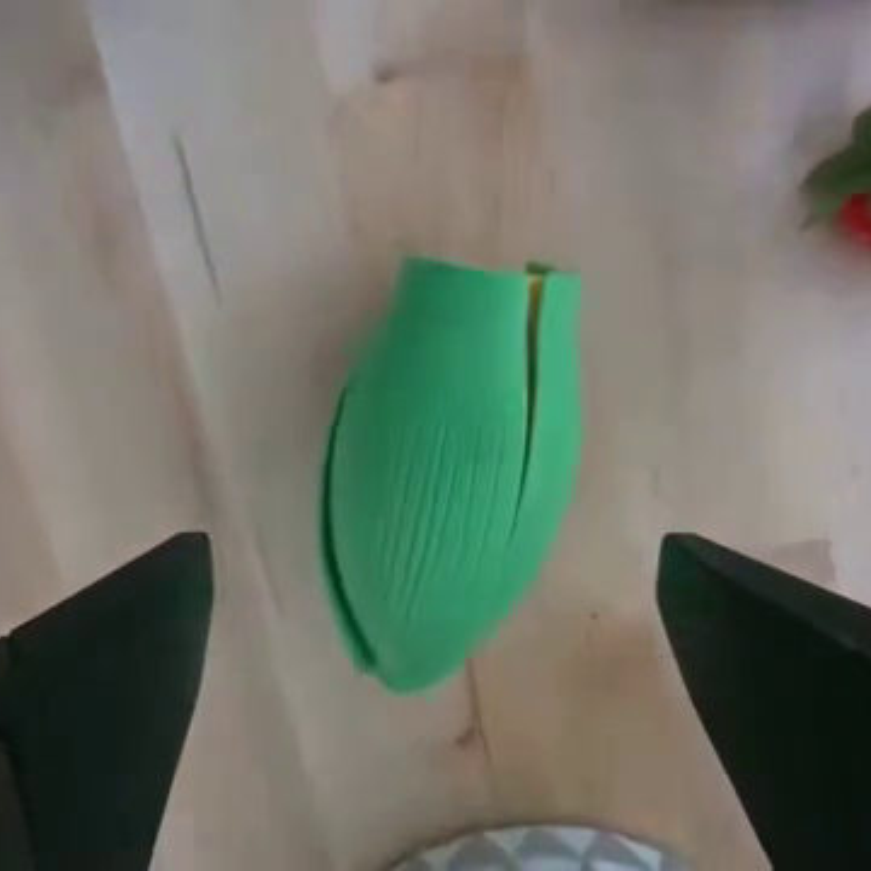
From the image, the width of the green ribbed pod is estimated at 5 cm.
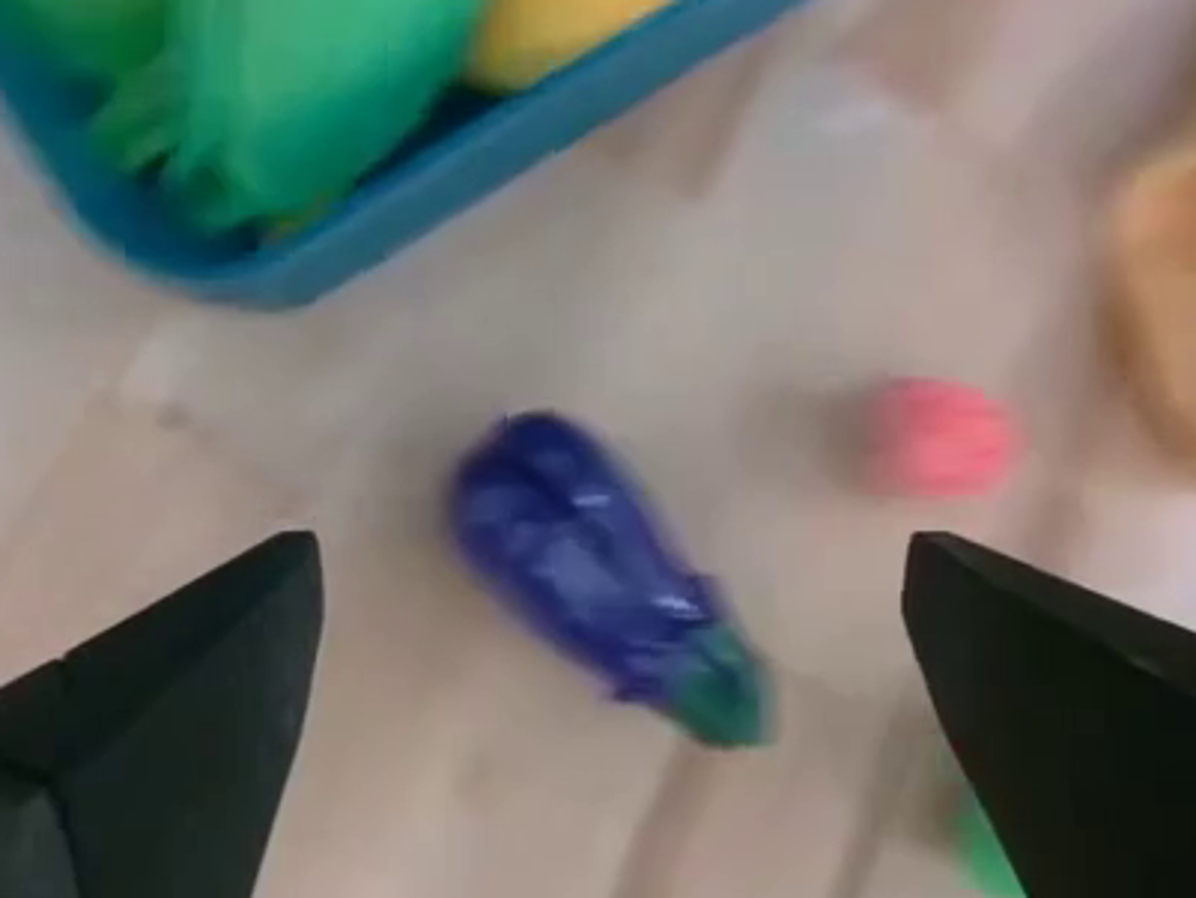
From the image, the width of the purple eggplant is estimated at 3 cm.
